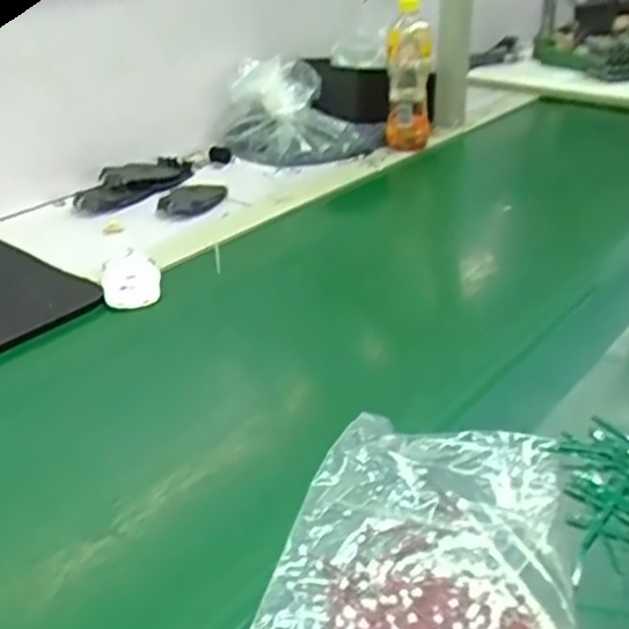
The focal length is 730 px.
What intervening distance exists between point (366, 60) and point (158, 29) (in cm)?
33.6

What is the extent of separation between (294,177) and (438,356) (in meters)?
0.49

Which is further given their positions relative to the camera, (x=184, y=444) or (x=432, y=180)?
(x=432, y=180)

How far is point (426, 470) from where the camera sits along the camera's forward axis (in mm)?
496

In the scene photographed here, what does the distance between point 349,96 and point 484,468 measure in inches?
32.19

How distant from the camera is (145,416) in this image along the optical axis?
735 millimetres

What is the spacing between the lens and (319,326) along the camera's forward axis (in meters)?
1.34

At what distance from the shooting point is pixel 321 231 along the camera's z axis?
4.094 feet

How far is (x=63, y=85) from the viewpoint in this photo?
102.5 centimetres

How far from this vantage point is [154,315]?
2.498ft

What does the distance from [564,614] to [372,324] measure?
94.8 cm

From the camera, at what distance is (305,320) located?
4.324 feet

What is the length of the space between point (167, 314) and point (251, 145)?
1.519 ft

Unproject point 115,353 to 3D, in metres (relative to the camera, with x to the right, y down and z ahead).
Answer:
(-0.200, 0.040, 0.742)

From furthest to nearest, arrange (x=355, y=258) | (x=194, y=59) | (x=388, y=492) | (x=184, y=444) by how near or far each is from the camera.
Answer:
(x=355, y=258), (x=194, y=59), (x=184, y=444), (x=388, y=492)

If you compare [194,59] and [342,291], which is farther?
[342,291]

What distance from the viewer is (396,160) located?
1.10m

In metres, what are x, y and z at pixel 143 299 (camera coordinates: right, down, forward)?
(-0.175, -0.015, 0.752)

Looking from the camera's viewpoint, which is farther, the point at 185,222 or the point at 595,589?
the point at 185,222

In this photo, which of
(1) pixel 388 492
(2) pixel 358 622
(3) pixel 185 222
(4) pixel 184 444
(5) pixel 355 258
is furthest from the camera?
(5) pixel 355 258

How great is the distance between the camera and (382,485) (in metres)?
0.49

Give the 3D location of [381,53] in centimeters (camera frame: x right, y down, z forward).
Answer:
(11.0, -42.5, 119.1)

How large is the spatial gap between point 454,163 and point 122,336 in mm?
669
